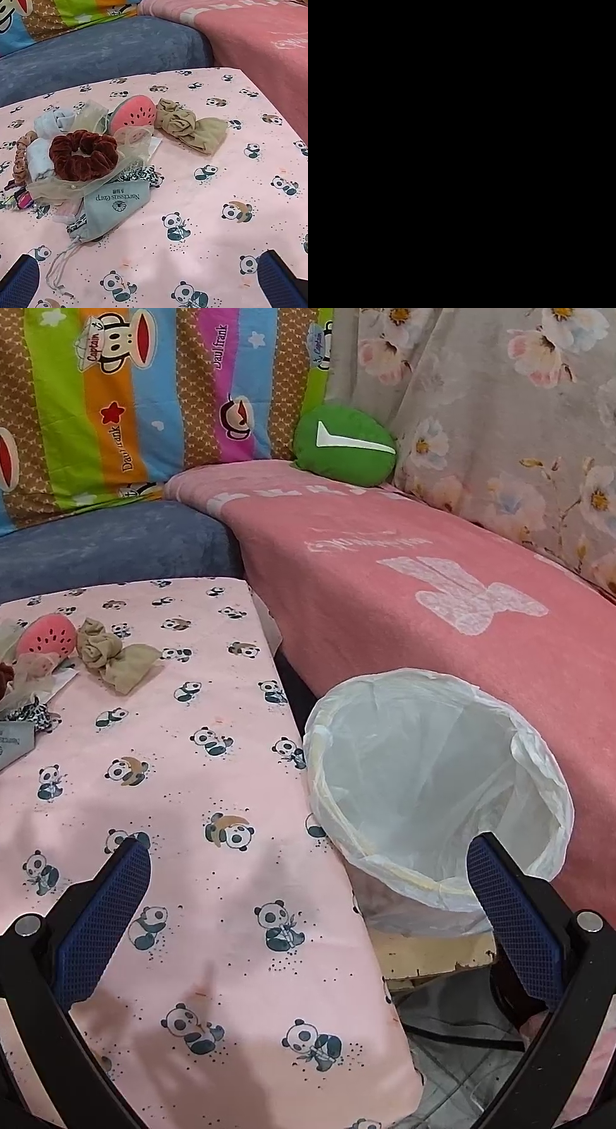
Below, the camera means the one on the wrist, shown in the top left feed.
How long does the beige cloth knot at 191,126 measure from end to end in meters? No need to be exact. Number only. 0.10
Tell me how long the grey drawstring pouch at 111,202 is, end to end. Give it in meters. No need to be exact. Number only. 0.11
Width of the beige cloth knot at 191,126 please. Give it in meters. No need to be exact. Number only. 0.04
